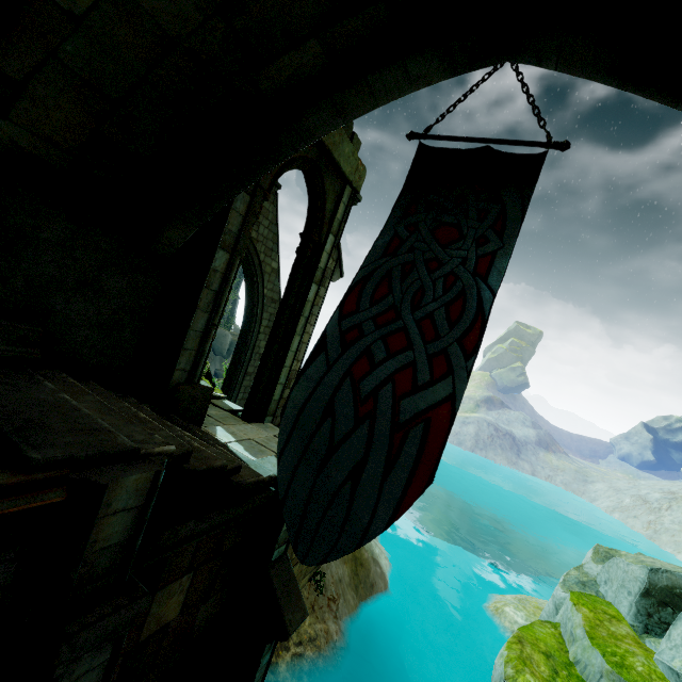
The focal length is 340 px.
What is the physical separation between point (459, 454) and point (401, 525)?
29.5 metres

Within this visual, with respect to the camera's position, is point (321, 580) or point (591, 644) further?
point (321, 580)

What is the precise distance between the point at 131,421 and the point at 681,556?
4399cm

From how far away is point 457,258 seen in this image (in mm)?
3998

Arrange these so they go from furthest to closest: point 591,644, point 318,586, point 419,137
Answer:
1. point 318,586
2. point 591,644
3. point 419,137

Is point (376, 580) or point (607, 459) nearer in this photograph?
point (376, 580)

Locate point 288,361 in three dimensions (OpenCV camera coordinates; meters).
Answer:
(-1.48, 0.58, 9.56)

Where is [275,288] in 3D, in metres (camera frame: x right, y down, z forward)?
(-2.76, -2.22, 14.38)

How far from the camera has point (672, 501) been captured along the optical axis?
34594 millimetres

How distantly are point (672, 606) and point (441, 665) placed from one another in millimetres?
6571

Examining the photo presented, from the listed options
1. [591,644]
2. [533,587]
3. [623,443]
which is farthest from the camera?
[623,443]

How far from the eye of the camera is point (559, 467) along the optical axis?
4509cm

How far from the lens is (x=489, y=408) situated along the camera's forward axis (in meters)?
54.4

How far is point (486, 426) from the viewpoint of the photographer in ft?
157

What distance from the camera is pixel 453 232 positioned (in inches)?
165

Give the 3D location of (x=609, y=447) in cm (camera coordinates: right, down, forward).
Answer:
(5023, 1987, 6391)

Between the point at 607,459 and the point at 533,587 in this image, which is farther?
the point at 607,459

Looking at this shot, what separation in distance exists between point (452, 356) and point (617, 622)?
10.6 m

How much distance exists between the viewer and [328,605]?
33.0 ft

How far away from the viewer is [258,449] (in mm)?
7383

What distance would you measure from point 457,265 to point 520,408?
75218 millimetres

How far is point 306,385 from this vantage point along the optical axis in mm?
3551

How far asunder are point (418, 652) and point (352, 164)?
14788mm
